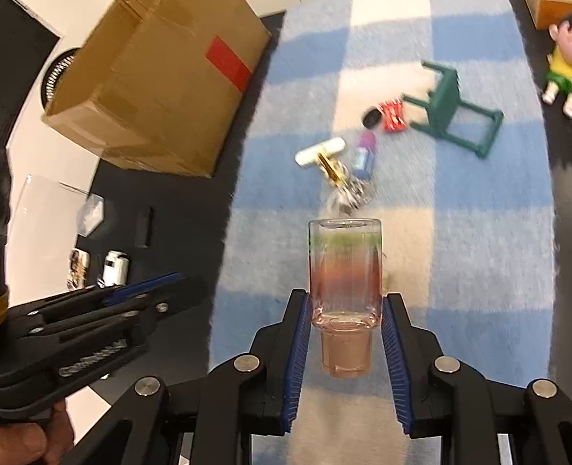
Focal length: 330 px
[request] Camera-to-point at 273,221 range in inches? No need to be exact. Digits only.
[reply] 16
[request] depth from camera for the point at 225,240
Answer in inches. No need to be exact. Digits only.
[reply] 17
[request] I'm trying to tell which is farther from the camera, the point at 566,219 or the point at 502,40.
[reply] point at 502,40
